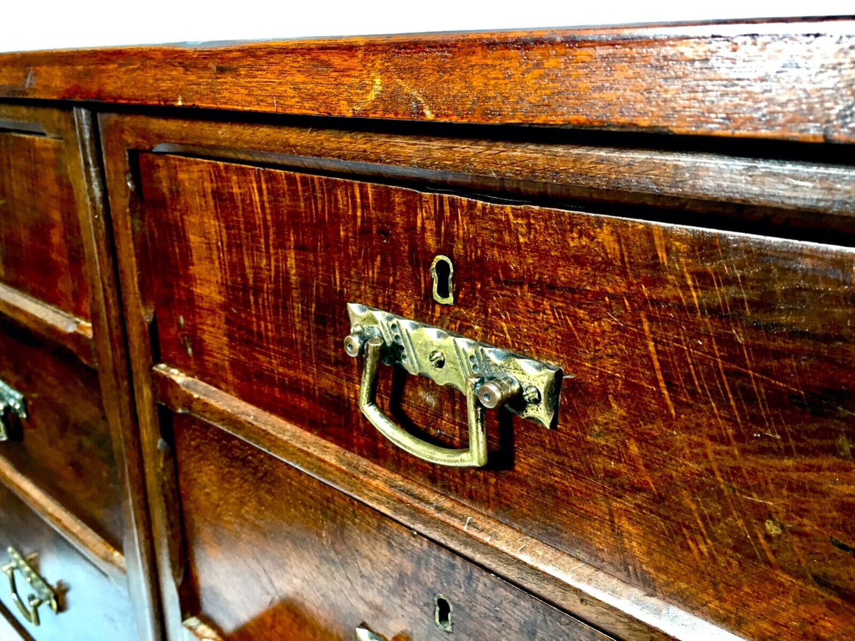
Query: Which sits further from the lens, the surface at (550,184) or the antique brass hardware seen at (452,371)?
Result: the antique brass hardware seen at (452,371)
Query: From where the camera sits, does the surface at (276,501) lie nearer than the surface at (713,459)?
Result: no
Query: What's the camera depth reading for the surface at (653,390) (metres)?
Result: 0.338 m
